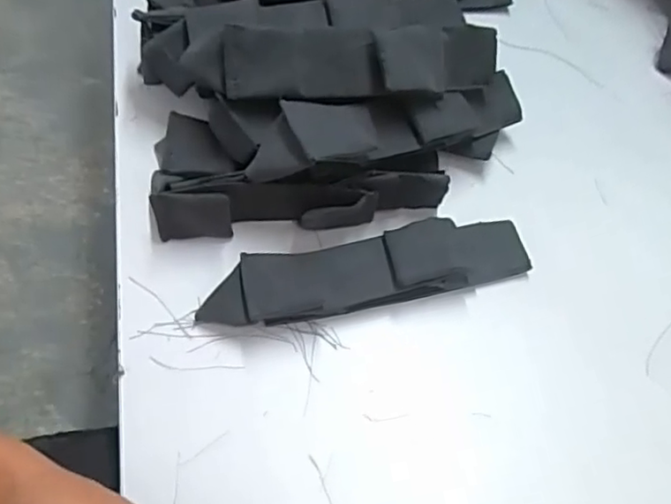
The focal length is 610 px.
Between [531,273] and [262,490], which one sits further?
[531,273]

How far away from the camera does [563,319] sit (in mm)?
417

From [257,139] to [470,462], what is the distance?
0.819 ft

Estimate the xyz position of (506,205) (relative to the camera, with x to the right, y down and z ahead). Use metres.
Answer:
(0.128, -0.035, 0.461)

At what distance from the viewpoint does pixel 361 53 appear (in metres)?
0.413

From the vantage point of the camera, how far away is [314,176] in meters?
0.390

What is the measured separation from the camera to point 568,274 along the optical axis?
43.3cm

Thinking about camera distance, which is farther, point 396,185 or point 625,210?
point 625,210

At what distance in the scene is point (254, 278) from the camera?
0.389 meters

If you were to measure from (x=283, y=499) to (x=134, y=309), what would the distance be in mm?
154

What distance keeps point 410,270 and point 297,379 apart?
0.100 meters

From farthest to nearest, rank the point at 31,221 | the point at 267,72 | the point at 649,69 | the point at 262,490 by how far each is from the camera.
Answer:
the point at 31,221, the point at 649,69, the point at 267,72, the point at 262,490

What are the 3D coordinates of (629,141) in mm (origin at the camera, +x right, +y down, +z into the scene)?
(238, -90, 496)

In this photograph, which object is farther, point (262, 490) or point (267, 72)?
point (267, 72)

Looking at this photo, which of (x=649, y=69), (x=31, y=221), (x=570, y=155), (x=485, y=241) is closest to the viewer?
(x=485, y=241)

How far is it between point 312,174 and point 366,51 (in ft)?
0.319

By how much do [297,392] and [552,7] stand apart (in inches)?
17.21

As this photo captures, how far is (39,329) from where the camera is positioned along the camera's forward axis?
4.150ft

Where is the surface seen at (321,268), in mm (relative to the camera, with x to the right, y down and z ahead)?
(-9, 11, 400)

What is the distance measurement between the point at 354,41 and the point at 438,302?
18.5 centimetres

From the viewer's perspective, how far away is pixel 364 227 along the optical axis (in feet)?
1.450

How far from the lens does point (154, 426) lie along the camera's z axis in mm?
366

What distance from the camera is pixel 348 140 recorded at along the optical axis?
15.30 inches
